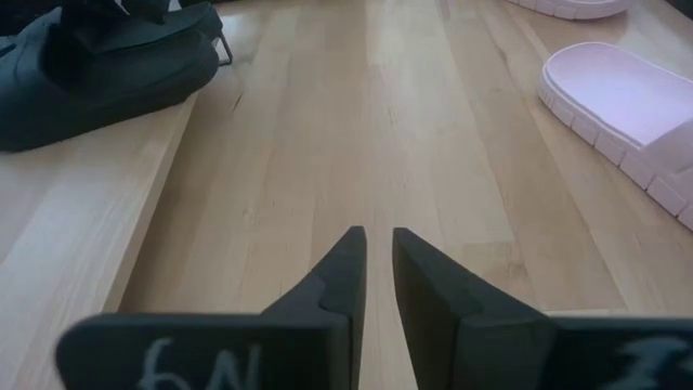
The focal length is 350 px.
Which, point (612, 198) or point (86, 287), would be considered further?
point (612, 198)

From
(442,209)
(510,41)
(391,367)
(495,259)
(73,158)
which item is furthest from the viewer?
(510,41)

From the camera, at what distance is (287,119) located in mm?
361

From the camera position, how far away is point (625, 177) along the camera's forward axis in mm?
254

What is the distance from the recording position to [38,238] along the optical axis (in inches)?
9.48

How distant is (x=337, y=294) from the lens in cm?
6.6

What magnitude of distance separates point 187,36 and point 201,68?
0.055 metres

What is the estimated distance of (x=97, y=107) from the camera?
293 mm

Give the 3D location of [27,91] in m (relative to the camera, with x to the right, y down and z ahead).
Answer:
(-0.254, -0.084, 0.280)

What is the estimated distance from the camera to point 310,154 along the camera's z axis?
323mm

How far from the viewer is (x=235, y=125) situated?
1.212 feet

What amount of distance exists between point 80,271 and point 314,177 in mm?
175

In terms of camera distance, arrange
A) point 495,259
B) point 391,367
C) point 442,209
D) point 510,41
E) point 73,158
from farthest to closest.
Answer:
point 510,41, point 73,158, point 442,209, point 495,259, point 391,367

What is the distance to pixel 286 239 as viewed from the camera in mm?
266

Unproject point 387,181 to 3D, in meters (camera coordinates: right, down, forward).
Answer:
(0.034, -0.012, 0.287)

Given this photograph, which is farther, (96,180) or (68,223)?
(96,180)

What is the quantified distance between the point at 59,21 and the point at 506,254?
426 millimetres

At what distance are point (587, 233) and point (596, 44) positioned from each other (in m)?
0.188

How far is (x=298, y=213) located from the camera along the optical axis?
280 millimetres

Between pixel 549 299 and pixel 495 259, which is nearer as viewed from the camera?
pixel 549 299

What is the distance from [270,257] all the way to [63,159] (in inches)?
7.94

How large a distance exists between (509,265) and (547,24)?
32.2 cm

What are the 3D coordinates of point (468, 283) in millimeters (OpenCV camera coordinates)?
(25, 18, 71)
